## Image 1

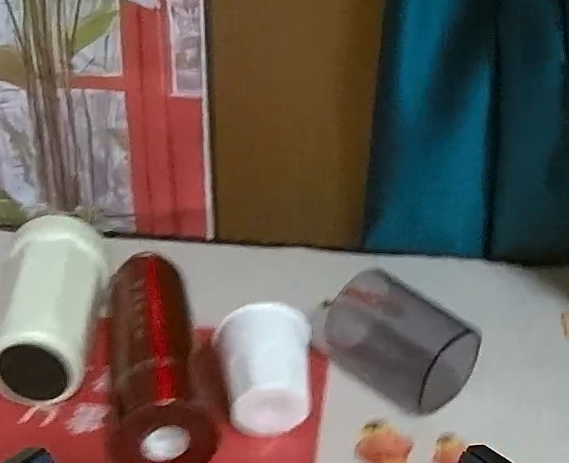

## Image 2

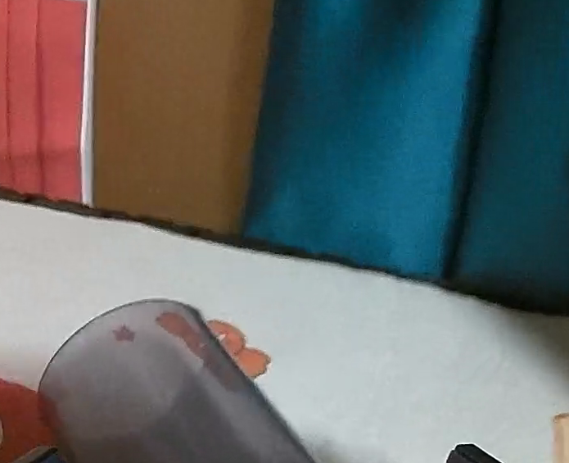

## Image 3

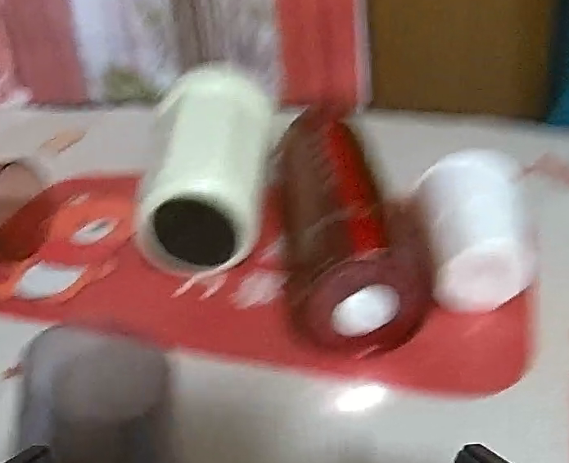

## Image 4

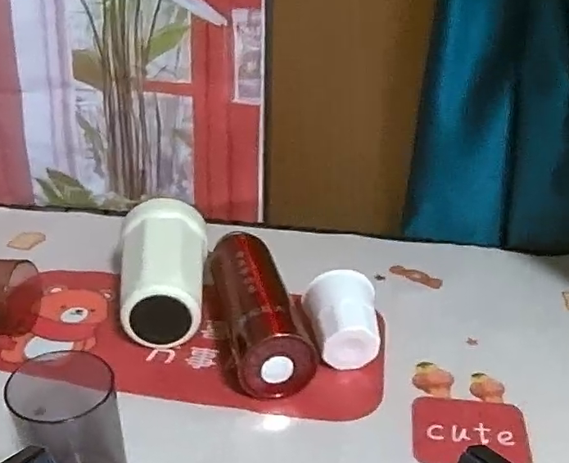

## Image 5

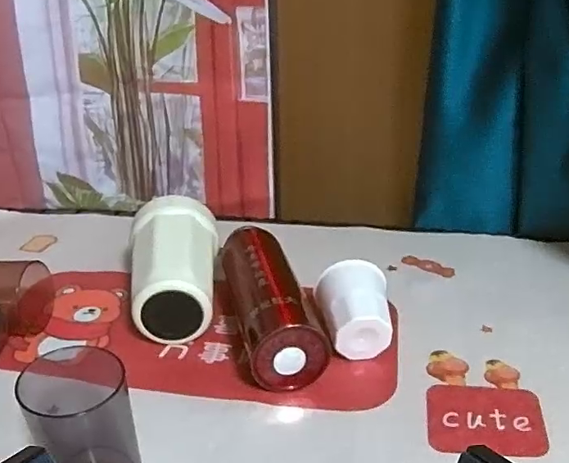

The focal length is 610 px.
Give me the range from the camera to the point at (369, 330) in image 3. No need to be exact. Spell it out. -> two hundred ninety-three millimetres
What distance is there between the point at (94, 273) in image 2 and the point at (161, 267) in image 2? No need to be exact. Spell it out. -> thirty-seven millimetres
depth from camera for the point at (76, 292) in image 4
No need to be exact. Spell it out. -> six hundred seven millimetres
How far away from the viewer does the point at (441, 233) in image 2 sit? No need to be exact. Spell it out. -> three hundred fifty-five millimetres
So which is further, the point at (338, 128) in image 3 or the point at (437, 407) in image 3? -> the point at (338, 128) in image 3
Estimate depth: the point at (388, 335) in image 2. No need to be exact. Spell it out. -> three hundred eight millimetres
